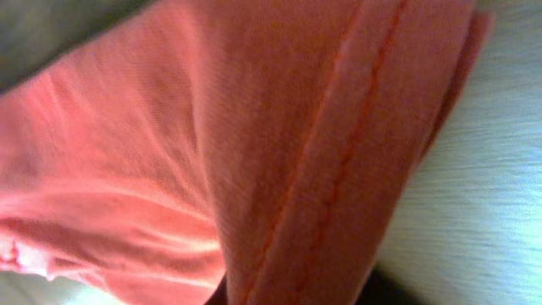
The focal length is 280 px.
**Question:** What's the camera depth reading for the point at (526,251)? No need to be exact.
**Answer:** 3 inches.

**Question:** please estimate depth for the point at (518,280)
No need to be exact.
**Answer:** 3 inches.

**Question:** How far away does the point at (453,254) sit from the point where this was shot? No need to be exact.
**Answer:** 3 inches.

